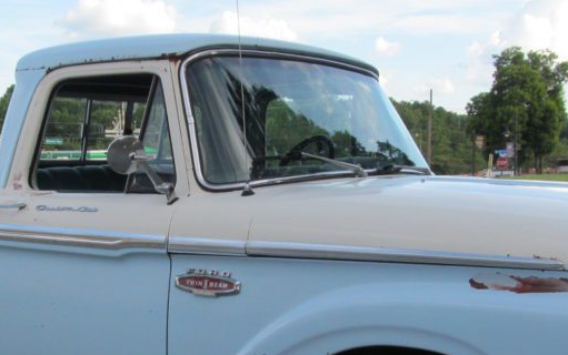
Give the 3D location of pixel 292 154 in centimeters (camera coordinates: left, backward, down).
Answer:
(-4, -356, -10)

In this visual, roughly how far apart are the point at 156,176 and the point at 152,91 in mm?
500

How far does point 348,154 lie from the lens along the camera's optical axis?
3798 mm

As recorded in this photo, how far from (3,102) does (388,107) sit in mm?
2146

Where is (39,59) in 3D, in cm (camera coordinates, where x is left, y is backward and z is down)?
(115, -388, -56)

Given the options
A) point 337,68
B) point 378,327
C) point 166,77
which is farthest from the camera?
point 337,68

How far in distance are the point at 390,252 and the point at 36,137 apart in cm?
189

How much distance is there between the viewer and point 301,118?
366 centimetres

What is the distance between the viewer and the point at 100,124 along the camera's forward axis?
4.35m

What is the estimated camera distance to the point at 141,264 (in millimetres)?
3283

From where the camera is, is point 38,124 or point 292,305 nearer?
point 292,305

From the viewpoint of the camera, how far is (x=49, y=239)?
352 cm

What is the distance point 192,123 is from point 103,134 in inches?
46.5

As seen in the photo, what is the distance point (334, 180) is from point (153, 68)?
896 mm

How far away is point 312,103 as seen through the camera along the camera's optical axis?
12.3 feet

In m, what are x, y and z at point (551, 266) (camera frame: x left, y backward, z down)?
(-0.80, -2.50, 0.27)

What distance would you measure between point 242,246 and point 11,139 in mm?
1450

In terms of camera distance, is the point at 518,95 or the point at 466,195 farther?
the point at 518,95

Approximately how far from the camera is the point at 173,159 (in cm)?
336

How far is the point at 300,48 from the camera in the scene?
3.94m

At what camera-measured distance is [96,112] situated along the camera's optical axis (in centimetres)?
427

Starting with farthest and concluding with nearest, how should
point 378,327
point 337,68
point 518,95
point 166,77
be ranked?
point 518,95, point 337,68, point 166,77, point 378,327

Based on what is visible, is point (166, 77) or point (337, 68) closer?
point (166, 77)
